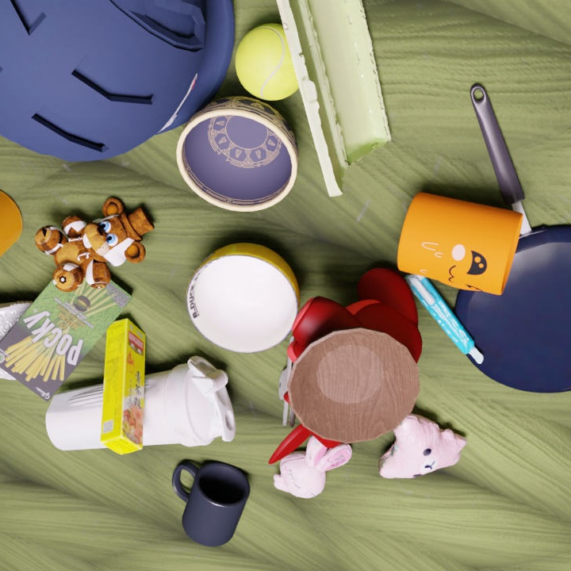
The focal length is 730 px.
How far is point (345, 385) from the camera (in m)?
0.639
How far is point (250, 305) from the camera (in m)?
0.731
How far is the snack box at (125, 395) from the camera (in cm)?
80.2
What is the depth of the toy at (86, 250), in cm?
76.2
